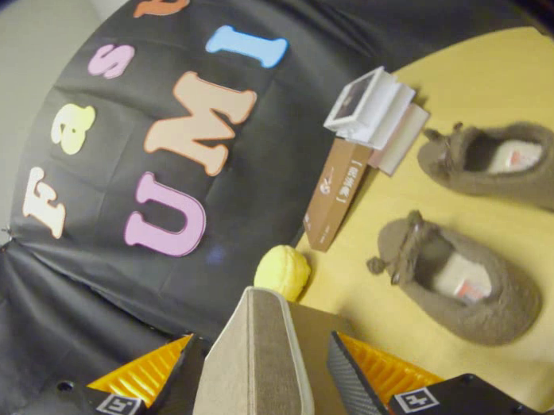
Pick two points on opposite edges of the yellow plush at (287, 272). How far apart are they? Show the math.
Actual size ≈ 11.6 cm
Endpoints: (261, 261), (306, 281)
Size in pixels = √((306 - 261)² + (281 - 261)²) = 49 px
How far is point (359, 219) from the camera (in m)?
0.49
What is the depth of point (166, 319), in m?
1.01
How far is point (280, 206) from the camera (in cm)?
92.2
